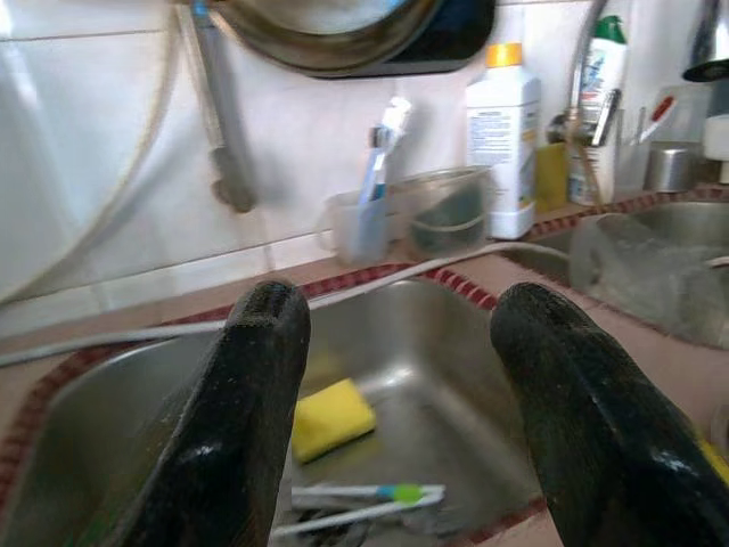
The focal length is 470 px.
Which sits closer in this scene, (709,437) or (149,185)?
(709,437)

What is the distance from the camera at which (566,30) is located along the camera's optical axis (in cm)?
62.1

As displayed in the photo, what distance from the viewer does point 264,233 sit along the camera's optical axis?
54.9cm

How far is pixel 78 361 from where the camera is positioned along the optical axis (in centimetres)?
42.2

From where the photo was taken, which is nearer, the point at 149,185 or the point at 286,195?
the point at 149,185

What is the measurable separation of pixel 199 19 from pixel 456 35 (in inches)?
10.98

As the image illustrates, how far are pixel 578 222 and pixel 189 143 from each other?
0.508m

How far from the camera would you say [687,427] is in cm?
6.0

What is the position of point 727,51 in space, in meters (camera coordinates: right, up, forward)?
(0.334, 0.203, 0.421)

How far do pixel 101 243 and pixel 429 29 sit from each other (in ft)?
1.397

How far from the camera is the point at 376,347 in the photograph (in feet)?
1.780

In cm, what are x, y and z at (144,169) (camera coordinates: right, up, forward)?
(-23.3, 10.5, 47.3)

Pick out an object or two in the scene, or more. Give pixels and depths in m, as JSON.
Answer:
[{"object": "yellow sponge", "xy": [333, 417], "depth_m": 0.501}]

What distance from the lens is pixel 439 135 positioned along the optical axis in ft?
1.963

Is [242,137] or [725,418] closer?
[725,418]

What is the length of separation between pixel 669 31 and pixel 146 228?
788mm

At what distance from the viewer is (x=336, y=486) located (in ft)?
1.473

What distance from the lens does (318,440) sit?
0.481m
